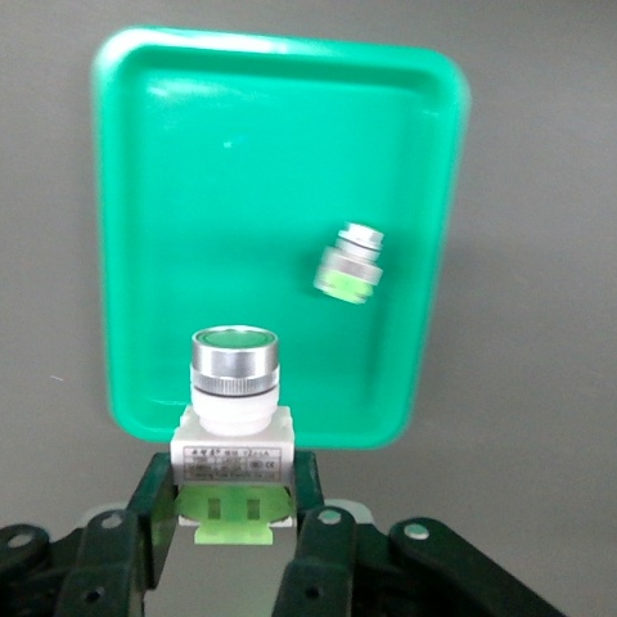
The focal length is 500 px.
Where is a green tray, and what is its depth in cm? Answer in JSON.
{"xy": [243, 144], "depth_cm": 38.8}
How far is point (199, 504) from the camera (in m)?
0.15
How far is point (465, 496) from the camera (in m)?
0.52
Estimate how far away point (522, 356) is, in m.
0.46
